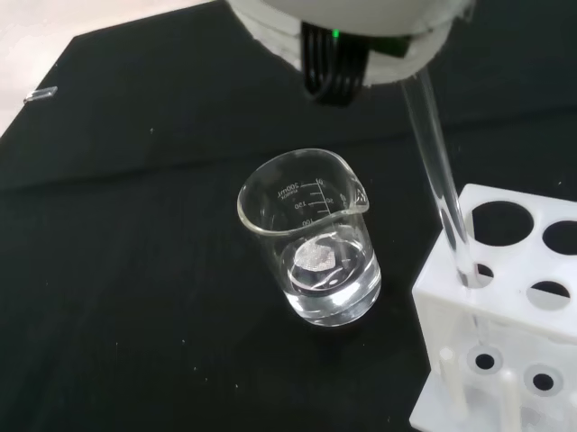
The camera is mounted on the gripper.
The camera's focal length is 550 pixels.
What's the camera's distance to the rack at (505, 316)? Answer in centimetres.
23.3

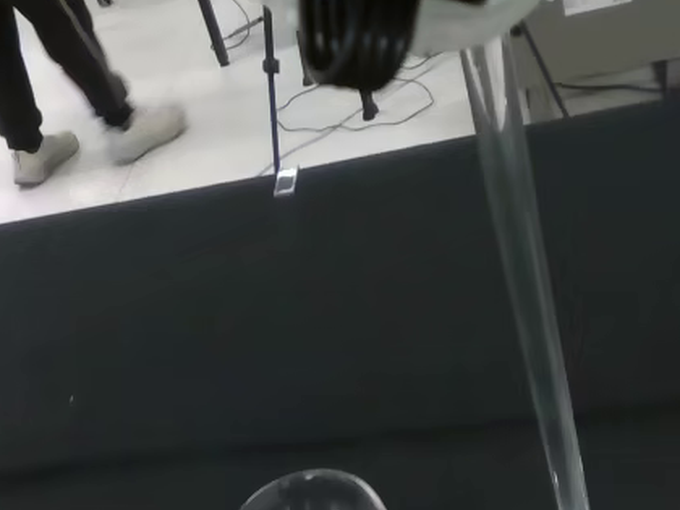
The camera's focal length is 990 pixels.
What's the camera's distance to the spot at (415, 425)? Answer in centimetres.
57.1

